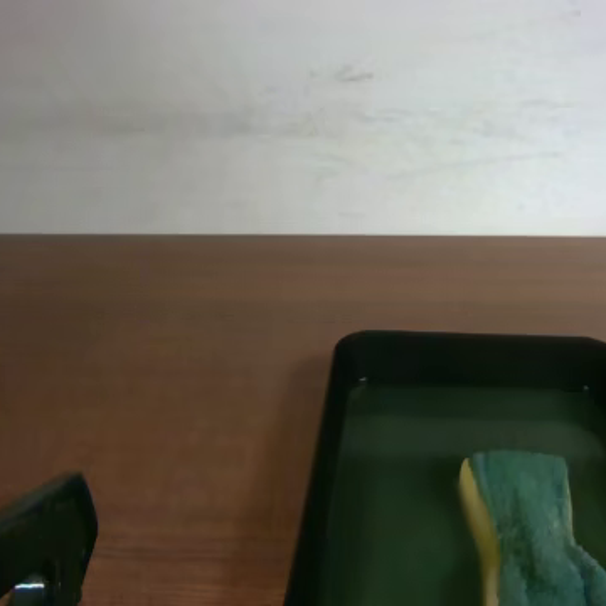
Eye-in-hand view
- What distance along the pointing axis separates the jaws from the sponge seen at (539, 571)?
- The approach depth from the fingertips to the sponge seen at (539, 571) is about 8.7 cm.
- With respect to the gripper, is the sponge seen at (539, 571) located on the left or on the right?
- To reach the sponge seen at (539, 571), the hand has to go right.
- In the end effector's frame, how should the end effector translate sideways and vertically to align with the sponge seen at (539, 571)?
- In the tool frame, pointing the fingers straight at the sponge seen at (539, 571) calls for a shift of 7.4 cm to the right and 13.1 cm down.
